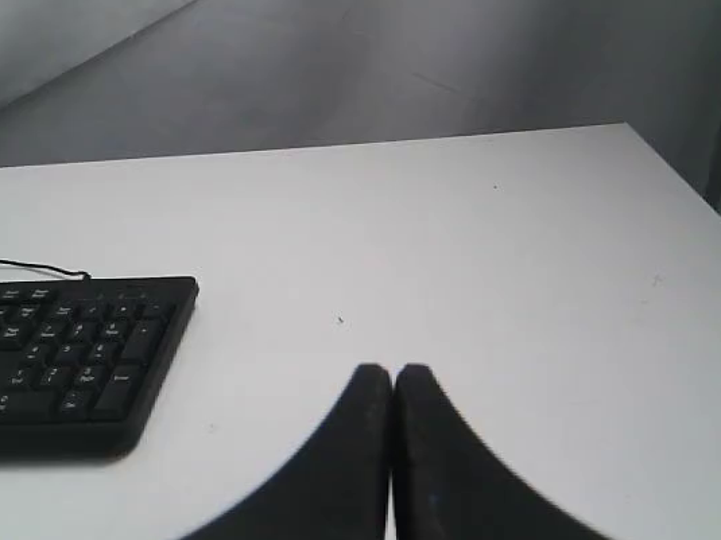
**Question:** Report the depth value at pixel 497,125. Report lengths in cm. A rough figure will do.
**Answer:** 92cm

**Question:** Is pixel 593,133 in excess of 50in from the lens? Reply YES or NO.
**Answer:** NO

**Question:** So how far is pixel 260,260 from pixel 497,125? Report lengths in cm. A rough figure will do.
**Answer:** 53cm

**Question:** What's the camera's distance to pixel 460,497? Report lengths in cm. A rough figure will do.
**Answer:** 7cm

